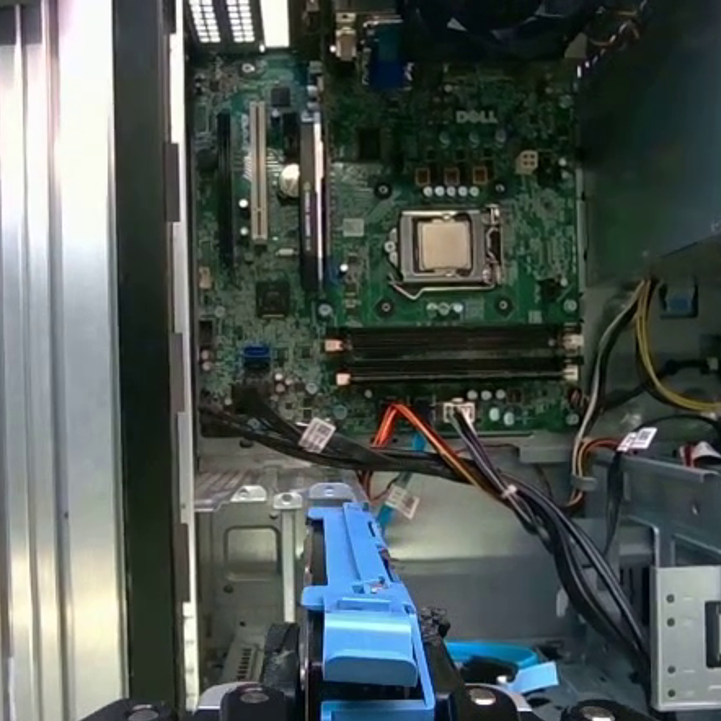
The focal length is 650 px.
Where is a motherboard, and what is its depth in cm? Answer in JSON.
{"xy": [387, 253], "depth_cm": 40.7}
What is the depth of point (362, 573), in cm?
16.4
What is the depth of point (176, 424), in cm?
25.8
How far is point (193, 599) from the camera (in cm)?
26.0
